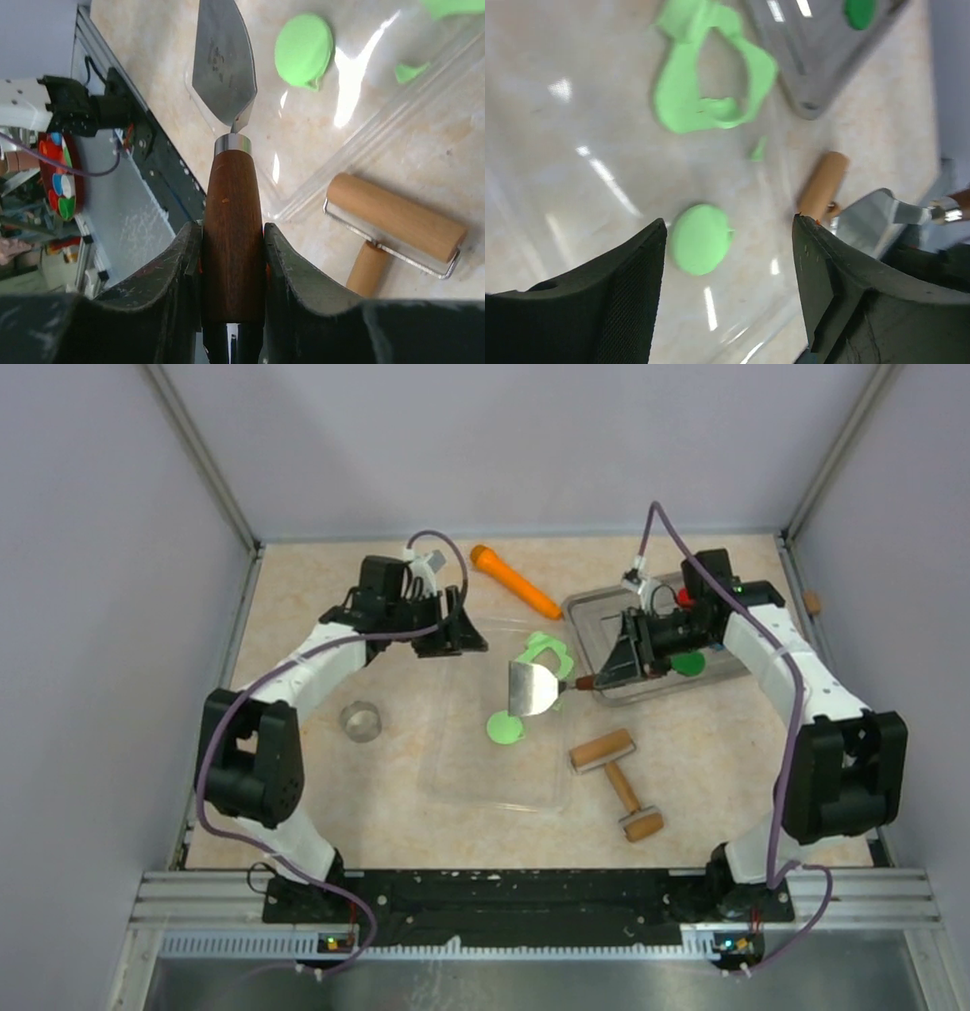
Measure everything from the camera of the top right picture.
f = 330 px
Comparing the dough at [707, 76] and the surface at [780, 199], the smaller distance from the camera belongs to the dough at [707, 76].
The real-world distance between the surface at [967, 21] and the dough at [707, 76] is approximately 23 in.
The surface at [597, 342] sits 3 in from the camera.
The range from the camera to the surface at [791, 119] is 15 in.
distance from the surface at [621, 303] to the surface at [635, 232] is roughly 8 in
